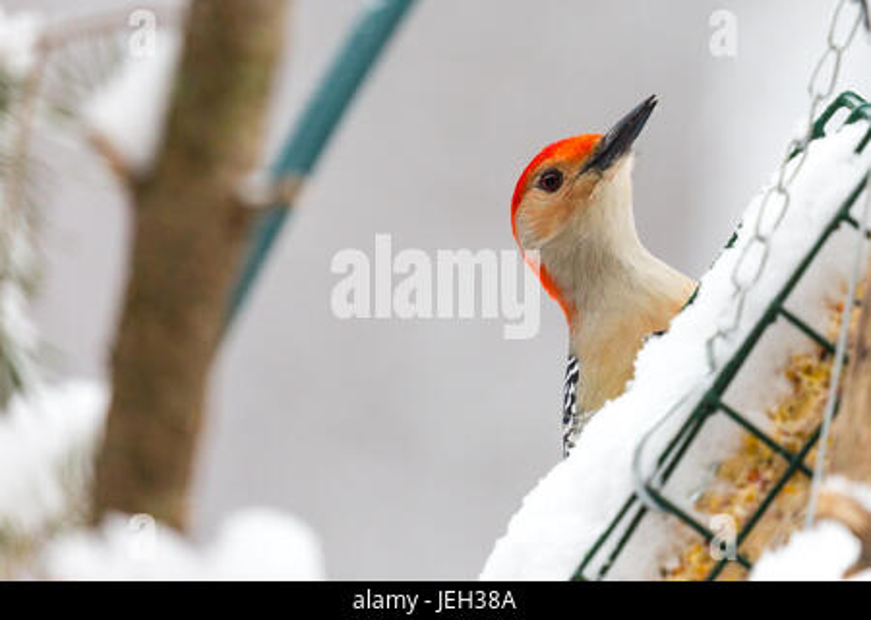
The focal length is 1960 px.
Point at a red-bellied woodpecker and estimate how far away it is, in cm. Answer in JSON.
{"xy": [597, 260], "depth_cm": 53.1}
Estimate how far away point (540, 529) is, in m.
0.40
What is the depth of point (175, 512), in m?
0.36
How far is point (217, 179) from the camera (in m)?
0.37
